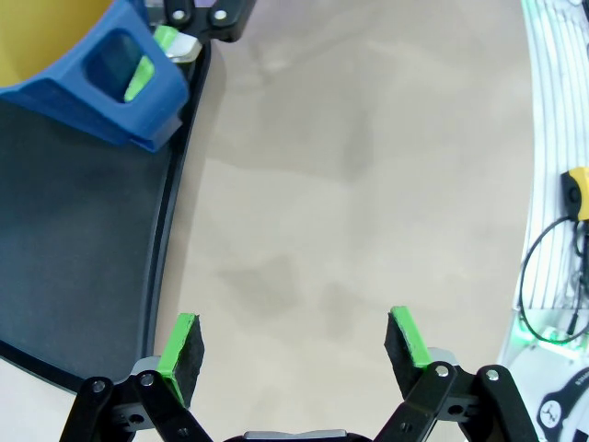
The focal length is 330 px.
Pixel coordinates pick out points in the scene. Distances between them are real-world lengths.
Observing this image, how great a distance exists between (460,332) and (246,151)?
0.774 feet

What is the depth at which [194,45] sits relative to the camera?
0.424ft

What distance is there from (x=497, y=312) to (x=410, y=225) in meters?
0.12

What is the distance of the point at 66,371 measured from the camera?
233mm

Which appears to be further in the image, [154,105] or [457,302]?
[457,302]

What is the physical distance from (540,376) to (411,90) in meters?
0.41

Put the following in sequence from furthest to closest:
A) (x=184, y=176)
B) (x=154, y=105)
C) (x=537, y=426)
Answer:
(x=537, y=426) → (x=184, y=176) → (x=154, y=105)

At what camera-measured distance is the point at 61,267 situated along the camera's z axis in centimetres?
23.4

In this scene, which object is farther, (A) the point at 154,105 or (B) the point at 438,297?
(B) the point at 438,297

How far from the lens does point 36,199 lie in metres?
0.23

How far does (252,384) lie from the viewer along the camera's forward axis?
24.7 cm

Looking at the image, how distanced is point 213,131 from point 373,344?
21.0cm

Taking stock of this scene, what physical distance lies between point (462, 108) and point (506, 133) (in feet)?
0.17

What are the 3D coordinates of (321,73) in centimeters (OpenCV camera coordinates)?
(2.2, -12.4, 24.9)

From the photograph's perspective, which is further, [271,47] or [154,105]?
[271,47]

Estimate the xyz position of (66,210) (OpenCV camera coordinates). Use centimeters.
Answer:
(-19.0, -1.4, 23.4)

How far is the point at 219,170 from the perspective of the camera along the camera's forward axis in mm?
244

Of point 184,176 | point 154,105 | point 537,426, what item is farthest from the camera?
point 537,426

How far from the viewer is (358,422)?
9.94 inches

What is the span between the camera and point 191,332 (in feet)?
0.41

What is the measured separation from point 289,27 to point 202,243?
0.19 meters

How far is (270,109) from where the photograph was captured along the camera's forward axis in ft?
0.81

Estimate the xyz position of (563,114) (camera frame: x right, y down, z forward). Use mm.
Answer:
(471, -196, 420)
